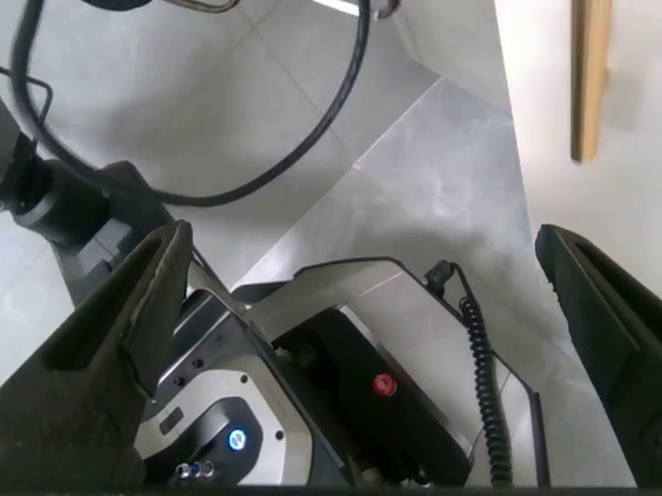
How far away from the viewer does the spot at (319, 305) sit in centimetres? 64.0 centimeters
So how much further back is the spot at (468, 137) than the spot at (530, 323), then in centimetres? 15.1 centimeters
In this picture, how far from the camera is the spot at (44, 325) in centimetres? 79.2 centimeters
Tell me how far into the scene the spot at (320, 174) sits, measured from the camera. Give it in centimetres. 98.1 centimeters
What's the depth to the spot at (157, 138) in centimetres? 72.1 centimeters
